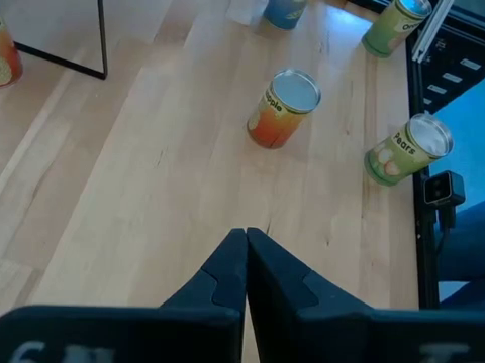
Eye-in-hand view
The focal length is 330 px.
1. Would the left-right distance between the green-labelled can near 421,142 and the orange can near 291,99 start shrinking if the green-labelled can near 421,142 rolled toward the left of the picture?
yes
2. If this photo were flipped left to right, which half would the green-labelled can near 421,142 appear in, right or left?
left
